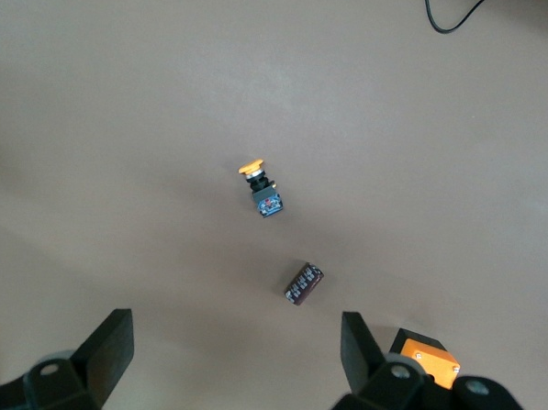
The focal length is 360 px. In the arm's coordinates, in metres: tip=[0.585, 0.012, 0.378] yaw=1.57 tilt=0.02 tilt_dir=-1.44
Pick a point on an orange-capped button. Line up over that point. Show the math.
Orange-capped button: pixel (262, 188)
Spot straight below the gripper: (259, 203)
Gap right in the image: about 0.004 m
Gap up in the image: about 0.022 m
Image right, in the arm's axes = (cos(yaw), sin(yaw)) = (cos(1.57), sin(1.57)) = (0.001, 1.000)
Image up, in the arm's axes = (-sin(yaw), cos(yaw)) = (-1.000, 0.001)
Move = gap right * image right + gap up * image up = 0.004 * (0.001, 1.000) + 0.022 * (-1.000, 0.001) = (-0.022, 0.004) m
Goal = tip + move = (0.585, 0.012) + (-0.022, 0.004) = (0.563, 0.016) m
Distance to move = sqrt((-0.022)^2 + 0.004^2) = 0.022 m
Lined up already (within 0.02 m)? 0.022 >= 0.02, so no
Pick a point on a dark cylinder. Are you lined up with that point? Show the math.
Dark cylinder: pixel (304, 282)
Spot straight below the gripper: (259, 203)
Gap right in the image: about 0.066 m
Gap up in the image: about -0.122 m
Image right, in the arm's axes = (cos(yaw), sin(yaw)) = (cos(1.57), sin(1.57)) = (0.001, 1.000)
Image up, in the arm's axes = (-sin(yaw), cos(yaw)) = (-1.000, 0.001)
Move = gap right * image right + gap up * image up = 0.066 * (0.001, 1.000) + (-0.122) * (-1.000, 0.001) = (0.122, 0.066) m
Goal = tip + move = (0.585, 0.012) + (0.122, 0.066) = (0.707, 0.078) m
Distance to move = sqrt(0.122^2 + 0.066^2) = 0.139 m
Lined up (within 0.02 m)? 0.139 >= 0.02, so no
